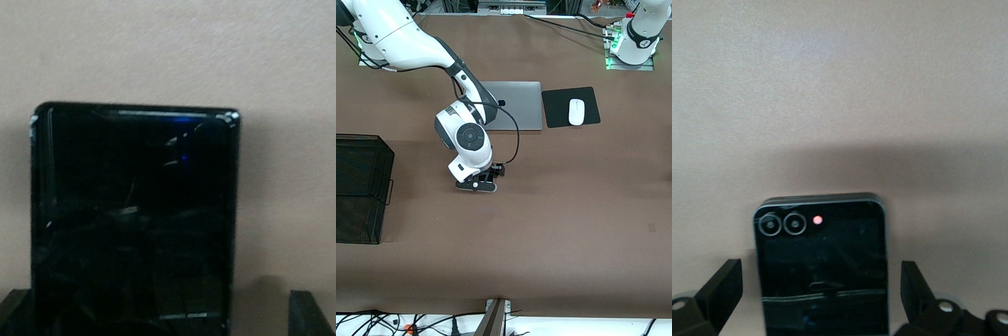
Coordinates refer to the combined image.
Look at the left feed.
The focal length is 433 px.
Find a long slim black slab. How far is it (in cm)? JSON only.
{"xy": [137, 222], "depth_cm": 14.4}
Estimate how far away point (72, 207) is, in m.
0.143
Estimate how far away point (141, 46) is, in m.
0.151
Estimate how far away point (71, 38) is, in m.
0.150
